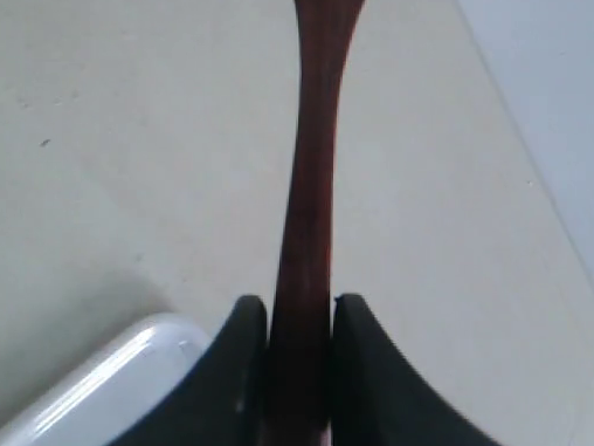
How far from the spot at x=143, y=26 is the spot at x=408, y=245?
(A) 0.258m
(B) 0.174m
A

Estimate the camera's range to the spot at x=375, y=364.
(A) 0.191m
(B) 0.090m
B

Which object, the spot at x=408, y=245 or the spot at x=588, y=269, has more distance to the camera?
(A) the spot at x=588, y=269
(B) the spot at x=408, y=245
A

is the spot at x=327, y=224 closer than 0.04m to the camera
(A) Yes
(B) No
B

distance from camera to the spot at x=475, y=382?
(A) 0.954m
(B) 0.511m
B

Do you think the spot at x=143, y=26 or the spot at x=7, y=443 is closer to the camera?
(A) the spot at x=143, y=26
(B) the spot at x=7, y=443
B

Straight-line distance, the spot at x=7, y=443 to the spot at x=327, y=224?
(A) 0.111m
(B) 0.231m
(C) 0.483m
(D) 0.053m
B

